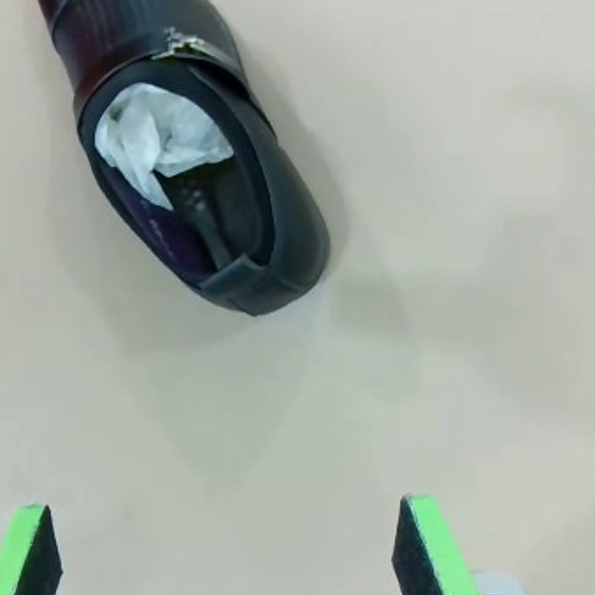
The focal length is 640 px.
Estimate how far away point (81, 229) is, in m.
0.400
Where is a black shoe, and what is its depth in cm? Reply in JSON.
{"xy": [250, 258], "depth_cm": 27.8}
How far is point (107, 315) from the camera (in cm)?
40.3
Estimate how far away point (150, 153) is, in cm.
32.5
